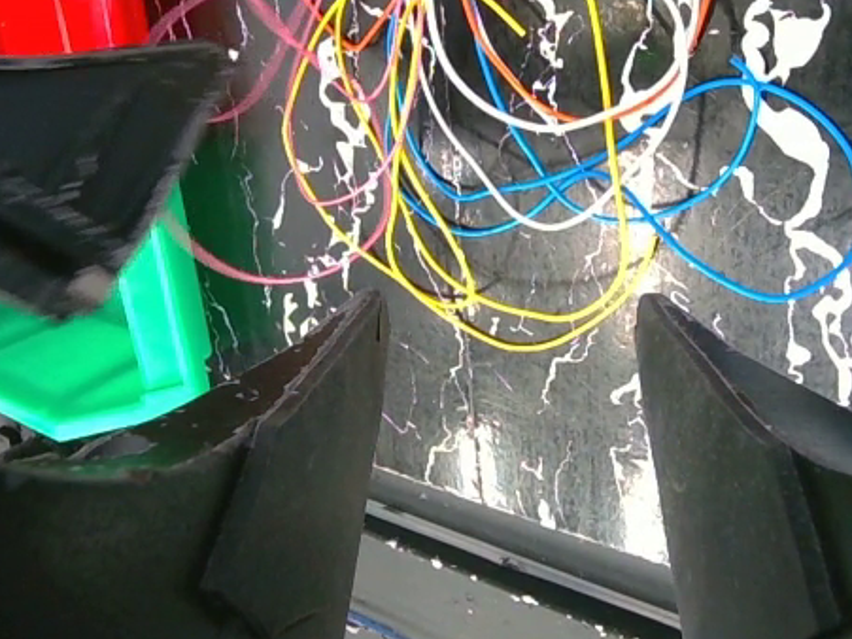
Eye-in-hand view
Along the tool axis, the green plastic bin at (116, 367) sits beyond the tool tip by 4 inches.
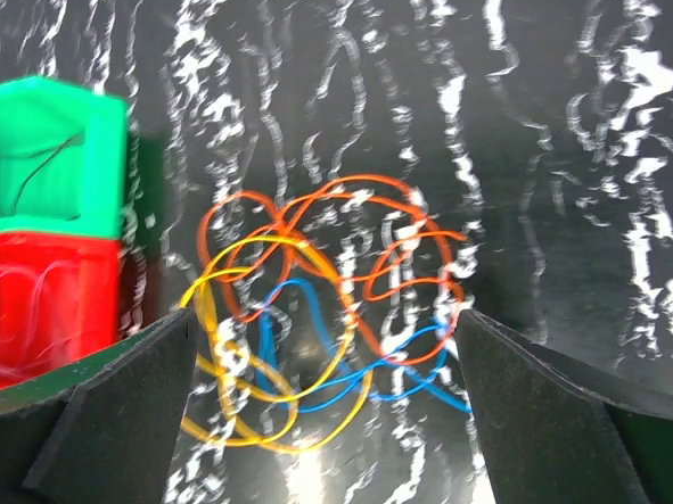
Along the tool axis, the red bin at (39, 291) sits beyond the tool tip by 6 inches.
